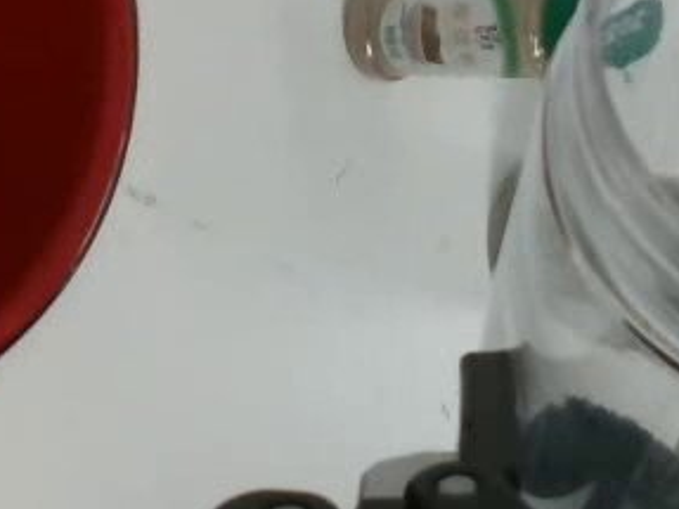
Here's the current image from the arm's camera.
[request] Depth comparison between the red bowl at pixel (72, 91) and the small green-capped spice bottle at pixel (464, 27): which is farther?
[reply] small green-capped spice bottle
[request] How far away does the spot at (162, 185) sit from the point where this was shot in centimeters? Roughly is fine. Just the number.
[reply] 42
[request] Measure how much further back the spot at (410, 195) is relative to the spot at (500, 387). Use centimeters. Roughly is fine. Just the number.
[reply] 35
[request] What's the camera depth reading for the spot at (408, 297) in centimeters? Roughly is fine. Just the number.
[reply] 53
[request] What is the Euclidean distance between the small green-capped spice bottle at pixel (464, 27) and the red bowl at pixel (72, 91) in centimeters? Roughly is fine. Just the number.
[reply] 17
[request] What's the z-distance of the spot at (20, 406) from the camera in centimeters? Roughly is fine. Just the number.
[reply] 39
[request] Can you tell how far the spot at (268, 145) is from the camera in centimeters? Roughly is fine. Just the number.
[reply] 46
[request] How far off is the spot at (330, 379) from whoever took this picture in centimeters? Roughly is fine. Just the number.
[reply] 49
